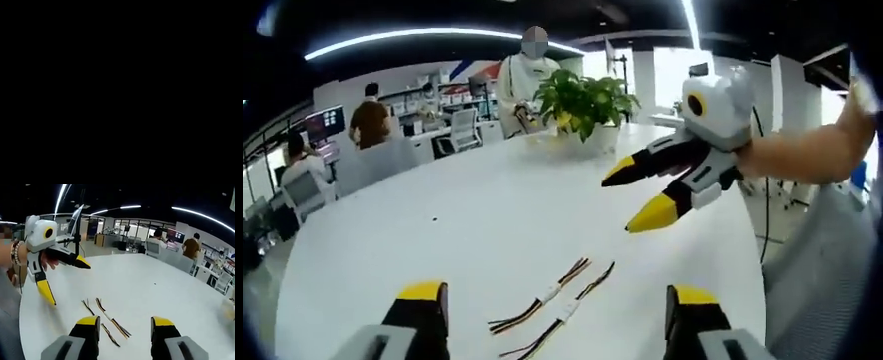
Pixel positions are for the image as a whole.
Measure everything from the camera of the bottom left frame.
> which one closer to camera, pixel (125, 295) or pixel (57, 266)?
That would be pixel (125, 295).
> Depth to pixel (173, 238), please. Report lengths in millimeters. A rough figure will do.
I'd say 2538mm.
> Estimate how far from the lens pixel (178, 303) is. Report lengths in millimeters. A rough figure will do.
Close to 308mm.
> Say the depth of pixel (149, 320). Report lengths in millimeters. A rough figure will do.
227mm, roughly.
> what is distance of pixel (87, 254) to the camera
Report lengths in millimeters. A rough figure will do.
About 3154mm from the camera.
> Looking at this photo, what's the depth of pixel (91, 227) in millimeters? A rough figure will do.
About 5270mm.
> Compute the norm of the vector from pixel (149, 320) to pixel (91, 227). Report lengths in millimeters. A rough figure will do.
About 6145mm.
